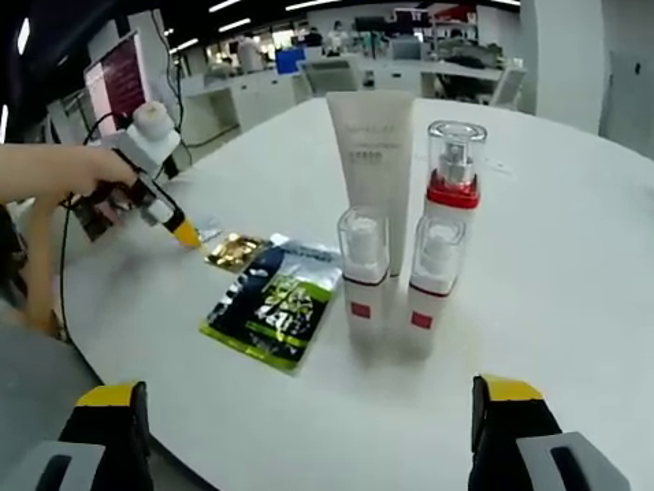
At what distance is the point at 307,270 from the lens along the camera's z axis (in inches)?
12.59

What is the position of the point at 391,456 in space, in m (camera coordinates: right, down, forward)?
(0.049, 0.148, 0.163)

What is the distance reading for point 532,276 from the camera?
10.54 inches

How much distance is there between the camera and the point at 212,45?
437.5cm

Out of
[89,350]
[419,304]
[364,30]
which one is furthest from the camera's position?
[364,30]

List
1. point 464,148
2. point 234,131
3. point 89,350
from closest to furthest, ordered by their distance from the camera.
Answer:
point 464,148, point 89,350, point 234,131

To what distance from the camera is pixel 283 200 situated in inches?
18.01

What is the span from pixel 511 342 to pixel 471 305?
0.056m

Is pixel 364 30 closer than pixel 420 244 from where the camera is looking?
No

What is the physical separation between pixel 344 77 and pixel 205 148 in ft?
7.295

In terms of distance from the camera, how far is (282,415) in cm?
19.8

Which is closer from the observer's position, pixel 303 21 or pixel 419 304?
pixel 419 304

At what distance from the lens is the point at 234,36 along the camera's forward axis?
4.464 m

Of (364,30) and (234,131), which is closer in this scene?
(234,131)

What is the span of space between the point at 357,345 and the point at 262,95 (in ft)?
9.321

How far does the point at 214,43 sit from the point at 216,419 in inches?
245.18

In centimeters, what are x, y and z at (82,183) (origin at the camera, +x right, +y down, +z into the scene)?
(-27.6, -7.4, 23.9)

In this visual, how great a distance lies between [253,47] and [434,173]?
14.913ft

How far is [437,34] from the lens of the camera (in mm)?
3648

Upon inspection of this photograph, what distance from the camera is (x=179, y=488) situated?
0.476ft

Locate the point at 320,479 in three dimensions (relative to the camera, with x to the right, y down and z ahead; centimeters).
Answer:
(-0.1, 16.3, 15.4)

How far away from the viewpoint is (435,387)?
200 millimetres

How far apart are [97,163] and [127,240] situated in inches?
9.73
